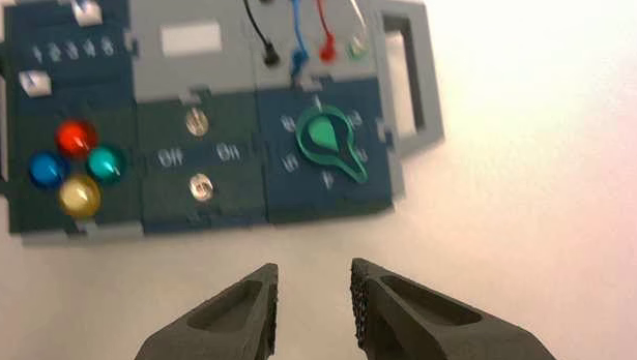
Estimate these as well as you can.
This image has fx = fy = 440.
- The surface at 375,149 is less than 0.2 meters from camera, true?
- no
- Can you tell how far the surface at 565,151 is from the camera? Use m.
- Estimated at 0.448 meters.
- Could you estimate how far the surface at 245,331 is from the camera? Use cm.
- It's about 8.5 centimeters away.
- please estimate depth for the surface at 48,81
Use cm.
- 35.1 centimeters.
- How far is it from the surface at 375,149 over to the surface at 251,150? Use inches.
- Best guess: 3.9 inches.
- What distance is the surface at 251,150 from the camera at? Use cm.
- 35.2 centimeters.
